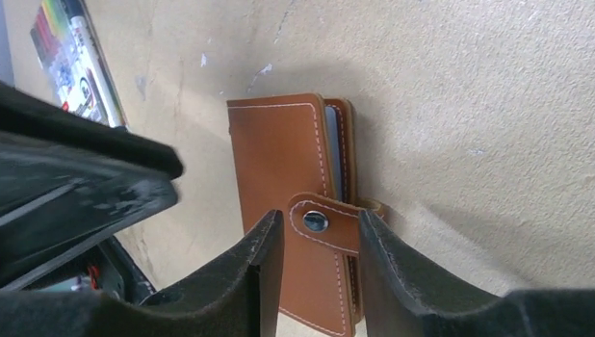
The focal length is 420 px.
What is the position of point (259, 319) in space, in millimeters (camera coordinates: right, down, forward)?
(-8, 32, 89)

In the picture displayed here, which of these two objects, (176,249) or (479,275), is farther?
(176,249)

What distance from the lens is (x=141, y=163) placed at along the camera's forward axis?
6.98 inches

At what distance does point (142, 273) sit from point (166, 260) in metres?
0.059

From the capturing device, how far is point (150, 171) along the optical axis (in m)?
0.157

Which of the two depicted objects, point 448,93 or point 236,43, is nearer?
point 448,93

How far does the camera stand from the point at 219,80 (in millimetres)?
231

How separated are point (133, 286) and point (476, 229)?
340 mm

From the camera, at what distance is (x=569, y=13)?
108 mm

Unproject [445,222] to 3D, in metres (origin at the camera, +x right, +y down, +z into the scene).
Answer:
(0.054, 0.020, 0.151)

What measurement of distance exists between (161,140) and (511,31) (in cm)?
24.0

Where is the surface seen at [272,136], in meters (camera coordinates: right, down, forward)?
(-0.010, -0.014, 0.179)

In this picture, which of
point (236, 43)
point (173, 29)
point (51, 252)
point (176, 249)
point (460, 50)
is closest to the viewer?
point (460, 50)

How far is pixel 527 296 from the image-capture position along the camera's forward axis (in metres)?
0.033

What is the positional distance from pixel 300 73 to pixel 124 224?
9.5 centimetres

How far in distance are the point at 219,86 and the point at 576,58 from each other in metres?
0.171

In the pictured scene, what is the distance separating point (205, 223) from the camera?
0.923ft

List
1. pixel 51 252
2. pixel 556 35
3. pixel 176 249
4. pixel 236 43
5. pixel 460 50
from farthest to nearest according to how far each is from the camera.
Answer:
1. pixel 176 249
2. pixel 236 43
3. pixel 51 252
4. pixel 460 50
5. pixel 556 35

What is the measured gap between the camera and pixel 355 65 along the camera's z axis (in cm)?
16.4

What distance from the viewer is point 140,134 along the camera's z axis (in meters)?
0.321

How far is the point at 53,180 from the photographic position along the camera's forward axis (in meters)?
0.150

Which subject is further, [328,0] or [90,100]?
[90,100]
